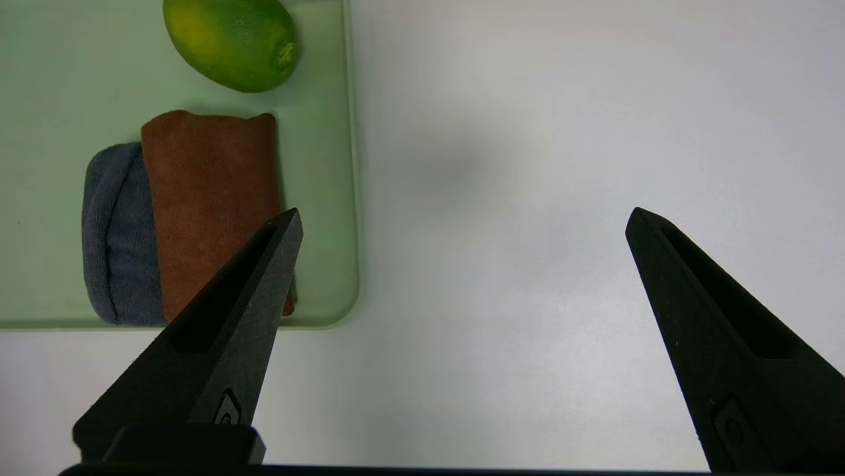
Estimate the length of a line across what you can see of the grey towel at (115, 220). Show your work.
Actual size ≈ 12.1 cm
Opposite edges: (107, 148), (128, 324)
Size in the image = sqrt((128 - 107)^2 + (324 - 148)^2) = 177 px
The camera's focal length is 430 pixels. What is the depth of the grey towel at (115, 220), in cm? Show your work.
Distance = focal length * actual size / size in the image = 430 * 12.1 / 177 = 29.4 cm
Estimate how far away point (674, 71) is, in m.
0.277
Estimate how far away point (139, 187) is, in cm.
28.8
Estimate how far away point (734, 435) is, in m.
0.079
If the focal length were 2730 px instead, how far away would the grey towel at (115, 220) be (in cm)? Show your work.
Distance = focal length * actual size / size in the image = 2730 * 12.1 / 177 = 186.6 cm
